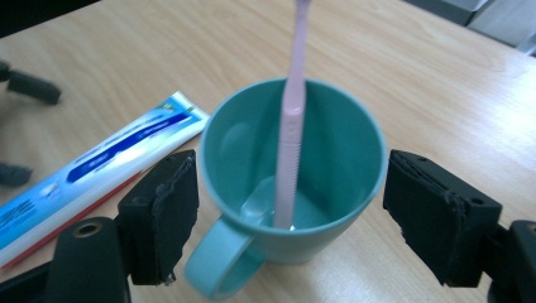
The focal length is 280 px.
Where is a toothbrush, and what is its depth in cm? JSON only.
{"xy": [291, 119], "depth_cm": 14.8}
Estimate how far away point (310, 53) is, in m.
0.32
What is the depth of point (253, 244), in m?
0.13
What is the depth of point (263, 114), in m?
0.17
